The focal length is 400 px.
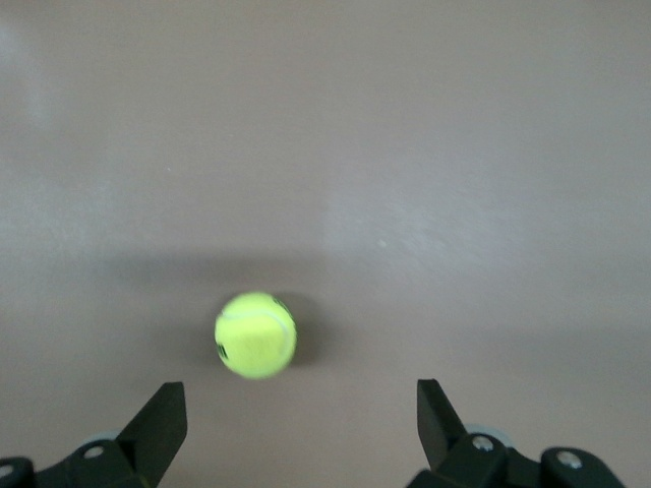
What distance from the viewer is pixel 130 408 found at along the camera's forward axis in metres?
0.352

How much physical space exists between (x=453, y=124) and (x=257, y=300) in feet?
0.751

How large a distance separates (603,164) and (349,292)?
25.2 centimetres

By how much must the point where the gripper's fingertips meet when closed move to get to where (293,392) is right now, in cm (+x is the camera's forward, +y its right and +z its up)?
(18.6, -2.0, -7.1)

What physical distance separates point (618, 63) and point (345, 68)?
24.2 centimetres

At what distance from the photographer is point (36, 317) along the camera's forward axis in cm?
35.5

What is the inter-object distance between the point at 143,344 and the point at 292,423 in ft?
0.497

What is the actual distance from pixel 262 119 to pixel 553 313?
1.020 ft

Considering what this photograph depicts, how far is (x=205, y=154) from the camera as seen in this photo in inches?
13.94

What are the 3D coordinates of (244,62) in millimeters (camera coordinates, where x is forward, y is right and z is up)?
(354, -75, 166)

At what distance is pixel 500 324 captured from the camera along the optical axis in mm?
346

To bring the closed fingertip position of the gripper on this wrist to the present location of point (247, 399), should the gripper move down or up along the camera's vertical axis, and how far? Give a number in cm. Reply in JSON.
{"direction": "down", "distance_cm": 7.7}

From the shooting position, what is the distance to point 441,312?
0.347 metres

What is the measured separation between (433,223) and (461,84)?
126 millimetres

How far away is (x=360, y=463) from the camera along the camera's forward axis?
0.347 m

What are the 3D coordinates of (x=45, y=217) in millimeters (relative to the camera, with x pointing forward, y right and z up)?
(356, -259, 26)

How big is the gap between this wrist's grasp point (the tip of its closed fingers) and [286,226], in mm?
205

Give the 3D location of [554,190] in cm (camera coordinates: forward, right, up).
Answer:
(34.6, 20.1, 4.9)

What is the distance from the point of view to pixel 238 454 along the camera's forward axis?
34.9cm

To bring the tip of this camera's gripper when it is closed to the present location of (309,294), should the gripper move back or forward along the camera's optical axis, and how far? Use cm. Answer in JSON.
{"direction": "forward", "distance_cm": 18.7}

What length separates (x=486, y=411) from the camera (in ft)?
1.131

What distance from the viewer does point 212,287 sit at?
353 millimetres
